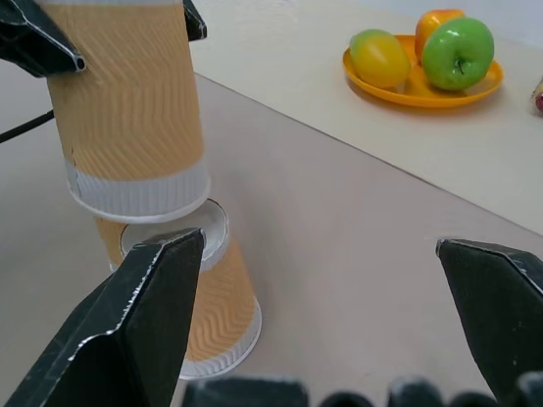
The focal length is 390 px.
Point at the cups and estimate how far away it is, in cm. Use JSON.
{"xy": [125, 105], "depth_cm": 14.2}
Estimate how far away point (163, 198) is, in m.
0.164
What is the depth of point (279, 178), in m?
0.353
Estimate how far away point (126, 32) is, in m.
0.132
